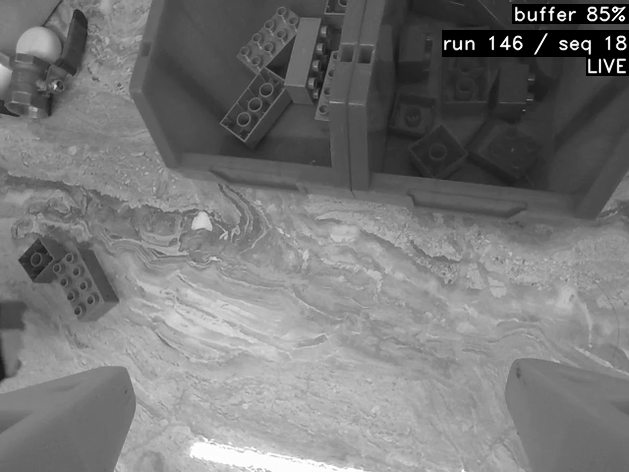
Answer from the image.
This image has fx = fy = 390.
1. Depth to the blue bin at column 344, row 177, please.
261 millimeters
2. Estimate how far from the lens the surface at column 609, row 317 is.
267 millimeters
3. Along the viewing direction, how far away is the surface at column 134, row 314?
356 millimeters
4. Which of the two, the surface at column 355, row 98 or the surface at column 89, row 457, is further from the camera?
The surface at column 355, row 98
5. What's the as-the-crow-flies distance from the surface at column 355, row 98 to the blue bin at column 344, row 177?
59 millimeters
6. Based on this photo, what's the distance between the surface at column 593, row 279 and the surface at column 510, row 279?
55 millimeters
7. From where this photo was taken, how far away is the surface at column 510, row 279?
286 millimeters
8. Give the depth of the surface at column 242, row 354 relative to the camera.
325 millimeters
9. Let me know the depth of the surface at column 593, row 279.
273 millimeters
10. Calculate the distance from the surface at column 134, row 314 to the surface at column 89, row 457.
305 millimeters
